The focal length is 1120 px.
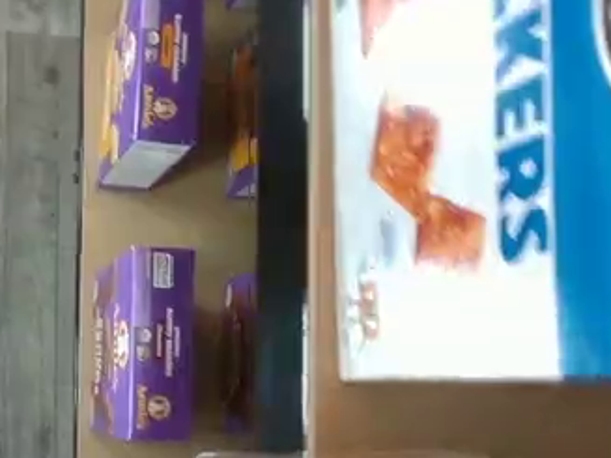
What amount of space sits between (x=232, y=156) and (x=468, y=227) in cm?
75.7

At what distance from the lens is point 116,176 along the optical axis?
3.119ft

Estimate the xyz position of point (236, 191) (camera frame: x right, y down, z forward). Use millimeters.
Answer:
(-62, -33, 1005)

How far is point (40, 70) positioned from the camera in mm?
1068

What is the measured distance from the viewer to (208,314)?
3.313 ft

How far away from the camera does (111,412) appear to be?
84.8cm

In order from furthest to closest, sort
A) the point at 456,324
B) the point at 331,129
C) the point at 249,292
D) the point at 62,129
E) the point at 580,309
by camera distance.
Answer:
the point at 62,129, the point at 249,292, the point at 331,129, the point at 456,324, the point at 580,309

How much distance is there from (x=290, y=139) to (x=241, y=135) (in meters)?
0.607

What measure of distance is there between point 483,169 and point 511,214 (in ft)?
0.056

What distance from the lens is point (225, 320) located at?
1.001m

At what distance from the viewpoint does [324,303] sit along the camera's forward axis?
357mm

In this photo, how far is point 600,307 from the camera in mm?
216

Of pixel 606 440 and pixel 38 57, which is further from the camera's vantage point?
pixel 38 57

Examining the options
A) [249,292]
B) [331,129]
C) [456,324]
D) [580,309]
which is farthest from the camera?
[249,292]

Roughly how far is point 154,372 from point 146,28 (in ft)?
0.815

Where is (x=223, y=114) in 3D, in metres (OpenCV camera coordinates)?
(-0.076, -0.105, 1.041)

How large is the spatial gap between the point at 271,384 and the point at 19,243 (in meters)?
0.697

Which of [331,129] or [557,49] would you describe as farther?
[331,129]

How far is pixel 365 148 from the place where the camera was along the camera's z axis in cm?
33.2

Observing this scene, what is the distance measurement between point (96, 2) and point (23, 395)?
1.194ft

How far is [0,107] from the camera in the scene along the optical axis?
3.451 ft

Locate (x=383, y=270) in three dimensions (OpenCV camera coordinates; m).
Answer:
(0.022, 0.012, 0.317)

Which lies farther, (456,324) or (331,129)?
(331,129)
